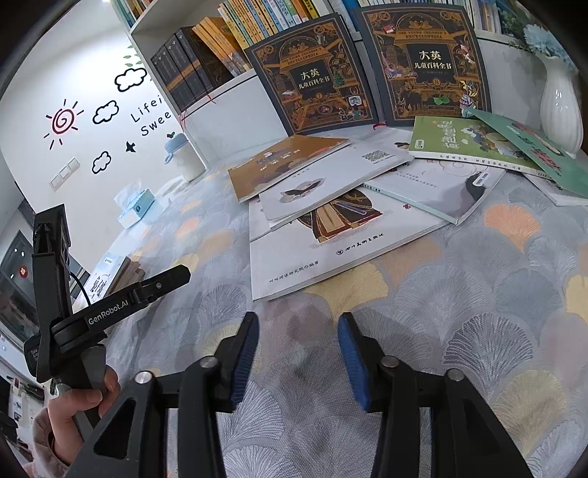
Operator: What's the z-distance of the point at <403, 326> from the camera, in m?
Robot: 0.113
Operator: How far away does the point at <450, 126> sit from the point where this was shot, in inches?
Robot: 9.1
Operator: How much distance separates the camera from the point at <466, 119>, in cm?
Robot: 23.2
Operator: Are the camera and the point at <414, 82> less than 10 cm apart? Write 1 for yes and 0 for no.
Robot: 0
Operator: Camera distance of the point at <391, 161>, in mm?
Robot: 197
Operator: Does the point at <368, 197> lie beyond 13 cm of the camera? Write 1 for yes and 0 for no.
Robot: 1
